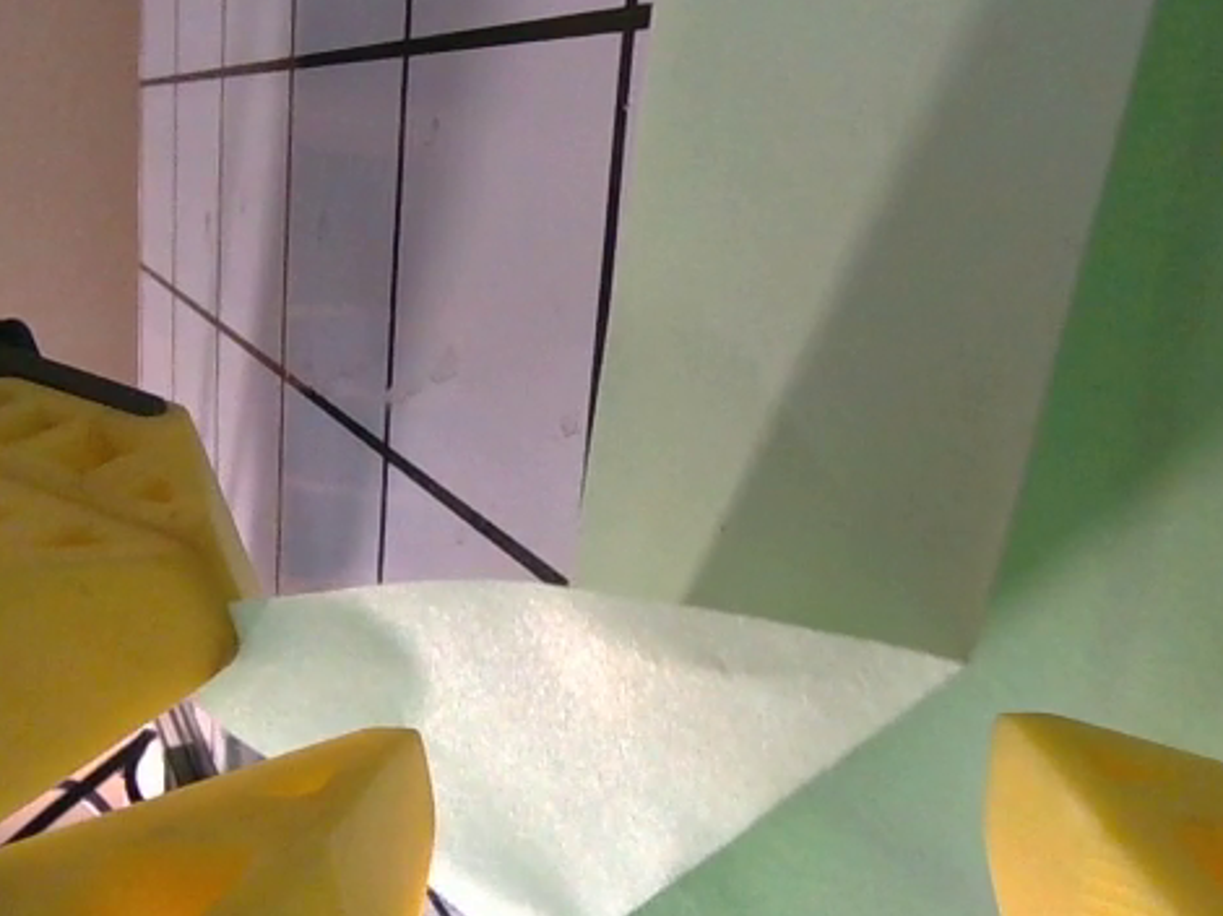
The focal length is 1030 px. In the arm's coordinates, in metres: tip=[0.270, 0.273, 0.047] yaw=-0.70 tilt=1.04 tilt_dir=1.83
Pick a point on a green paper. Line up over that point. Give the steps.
Green paper: at (1156, 539)
Where the gripper would land: (974, 709)
Error right in the image ≈ 0.023 m
Error up in the image ≈ 0.019 m
Image right, in the arm's axes = (cos(yaw), sin(yaw)) = (cos(-0.70), sin(-0.70)) = (0.765, -0.644)
Image up, in the arm's axes = (-sin(yaw), cos(yaw)) = (0.644, 0.765)
Move = error right × image right + error up × image up = 0.023 × (0.765, -0.644) + 0.019 × (0.644, 0.765) = (0.030, 0.000) m
Goal = tip + move = (0.270, 0.273) + (0.030, 0.000) = (0.300, 0.273) m
Distance to move = √(0.030² + 0.000²) = 0.030 m
Lined up before the move (within 0.02 m)? 0.030 ≥ 0.02, so no
